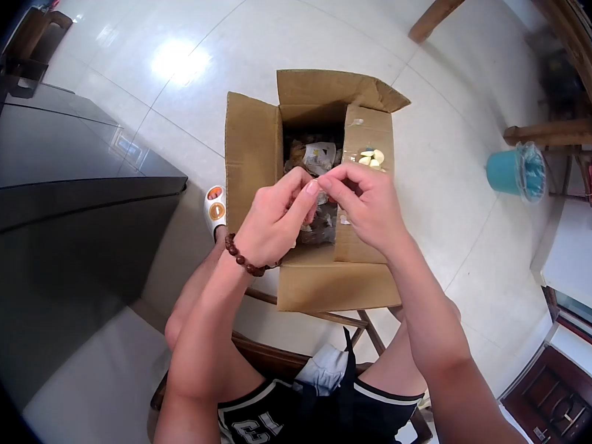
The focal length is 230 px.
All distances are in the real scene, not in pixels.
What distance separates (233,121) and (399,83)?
2.435 feet

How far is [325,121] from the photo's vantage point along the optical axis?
1.812 feet

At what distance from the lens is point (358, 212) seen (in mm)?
253

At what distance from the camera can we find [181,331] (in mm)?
253

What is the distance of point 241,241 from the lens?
26.4cm

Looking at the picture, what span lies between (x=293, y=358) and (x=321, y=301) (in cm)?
15.6

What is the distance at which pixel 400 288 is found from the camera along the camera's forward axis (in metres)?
0.277

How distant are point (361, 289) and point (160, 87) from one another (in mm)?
1040

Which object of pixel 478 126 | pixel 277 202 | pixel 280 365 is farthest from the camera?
pixel 478 126

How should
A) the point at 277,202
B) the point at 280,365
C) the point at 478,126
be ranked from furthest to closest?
the point at 478,126 → the point at 280,365 → the point at 277,202

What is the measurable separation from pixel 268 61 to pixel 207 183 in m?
0.538

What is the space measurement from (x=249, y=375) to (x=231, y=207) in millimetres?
323

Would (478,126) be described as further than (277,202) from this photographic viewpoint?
Yes

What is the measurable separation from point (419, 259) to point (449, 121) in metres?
0.899

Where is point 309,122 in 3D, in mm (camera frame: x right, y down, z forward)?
(34, -265, 569)

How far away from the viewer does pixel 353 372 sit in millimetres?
439

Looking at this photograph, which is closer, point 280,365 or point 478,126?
point 280,365

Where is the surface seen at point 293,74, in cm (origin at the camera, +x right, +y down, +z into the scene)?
(-0.7, -26.2, 34.5)

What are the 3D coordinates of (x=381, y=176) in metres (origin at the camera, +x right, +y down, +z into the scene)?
(0.096, -0.051, 0.240)

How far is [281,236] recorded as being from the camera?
0.248 metres

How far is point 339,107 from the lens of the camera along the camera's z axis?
0.492m

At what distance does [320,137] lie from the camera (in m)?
0.625

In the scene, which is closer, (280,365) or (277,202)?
(277,202)
